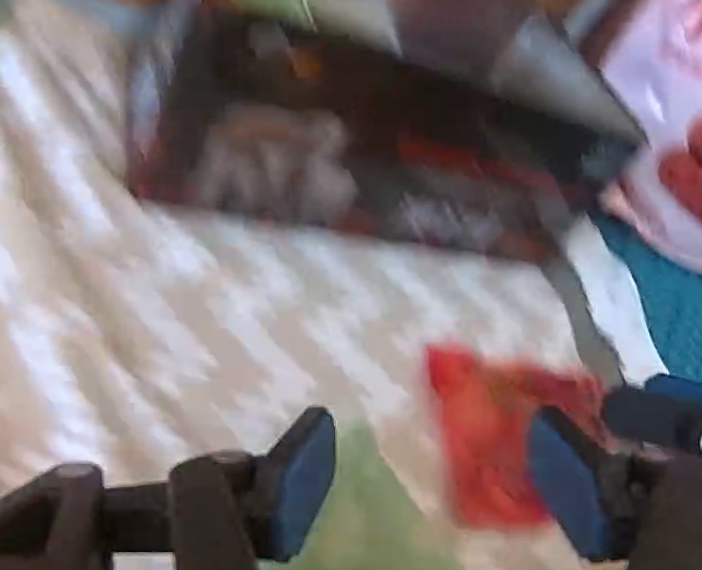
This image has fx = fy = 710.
Does point column 342, row 114 appear deeper in the image than point column 659, row 195?
No

Does point column 584, row 402 appear deeper in the image than point column 455, row 91?
Yes

Point column 303, row 142 closer than 59 centimetres to the lens?
Yes

What's the camera's distance to point column 479, row 460 (cm)? Round it. Say it as you would aloud.
Twenty-three centimetres

How distant is point column 342, row 114 from point column 584, row 402 (cm)? Round it. Say it as you would aloud.
Fifteen centimetres

Depth to point column 292, row 102, please. (in cm) Round it. Say it as you would aloud.
Twenty-two centimetres

How far would I have to move to get from point column 455, row 91 to point column 303, row 142 in a straight line (cm)? Round it. Say it as you would aloud.
Five centimetres

